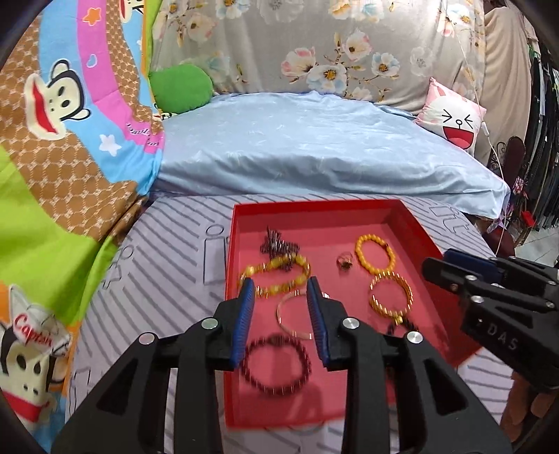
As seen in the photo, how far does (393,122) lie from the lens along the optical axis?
31.52 inches

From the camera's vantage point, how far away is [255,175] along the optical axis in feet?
1.406

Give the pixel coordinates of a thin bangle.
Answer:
[278,314]

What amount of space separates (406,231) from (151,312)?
34.3 cm

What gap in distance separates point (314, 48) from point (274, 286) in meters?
1.120

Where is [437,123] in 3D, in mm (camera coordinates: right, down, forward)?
(804, -527, 781)

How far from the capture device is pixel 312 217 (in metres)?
0.287

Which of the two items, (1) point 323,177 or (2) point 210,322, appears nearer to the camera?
(2) point 210,322

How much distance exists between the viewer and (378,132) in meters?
0.605

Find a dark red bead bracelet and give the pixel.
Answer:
(275, 339)

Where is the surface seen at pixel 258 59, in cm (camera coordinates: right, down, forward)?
(-10.5, -83.8, 83.4)

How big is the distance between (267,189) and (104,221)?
32.0cm

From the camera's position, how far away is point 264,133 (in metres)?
0.515

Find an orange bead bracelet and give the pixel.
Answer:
[370,238]

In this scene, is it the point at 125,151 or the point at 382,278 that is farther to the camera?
the point at 125,151

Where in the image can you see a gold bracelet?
(409, 293)

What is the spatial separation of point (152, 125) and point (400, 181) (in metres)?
0.710

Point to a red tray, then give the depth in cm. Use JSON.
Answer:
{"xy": [314, 209], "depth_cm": 27.9}

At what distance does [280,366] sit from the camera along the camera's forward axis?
0.163 metres

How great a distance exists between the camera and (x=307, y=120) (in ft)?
2.079

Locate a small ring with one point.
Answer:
(344, 262)

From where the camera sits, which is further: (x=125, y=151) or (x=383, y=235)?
(x=125, y=151)

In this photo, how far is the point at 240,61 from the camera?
32.68 inches
